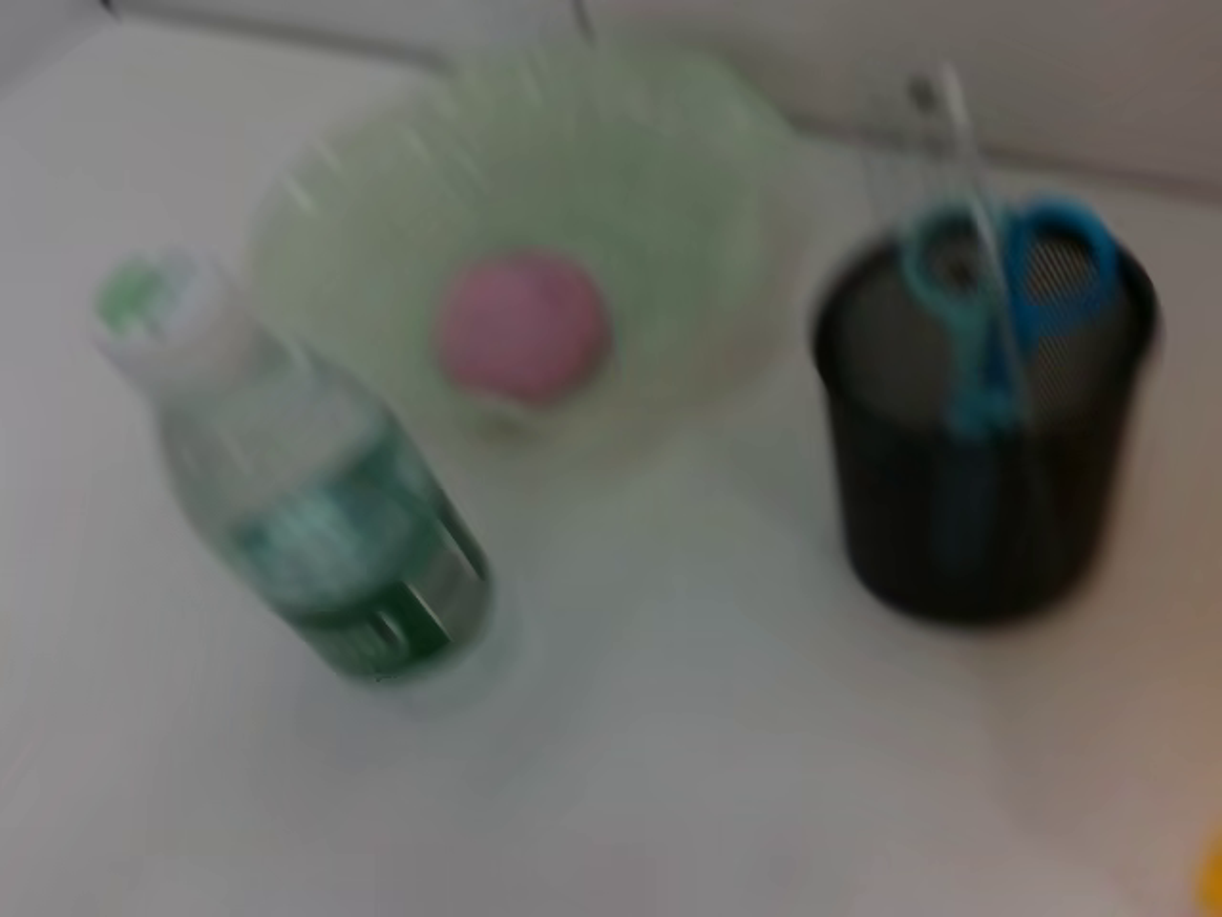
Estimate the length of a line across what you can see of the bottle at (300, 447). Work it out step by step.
True size ≈ 5.8 cm
Edges: (206, 542), (361, 387)
Size in the image = √((361 − 206)² + (542 − 387)²) = 219 px
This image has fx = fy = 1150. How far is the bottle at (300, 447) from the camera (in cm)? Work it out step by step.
Distance from the camera = focal length × true size ÷ size in the image = 1150 × 5.8 ÷ 219 = 30.5 cm
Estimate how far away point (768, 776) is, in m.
0.329
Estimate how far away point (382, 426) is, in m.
0.307
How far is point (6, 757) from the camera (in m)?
0.393
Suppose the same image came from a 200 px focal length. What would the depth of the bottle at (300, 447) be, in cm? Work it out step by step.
Distance from the camera = focal length × true size ÷ size in the image = 200 × 5.8 ÷ 219 = 5.3 cm
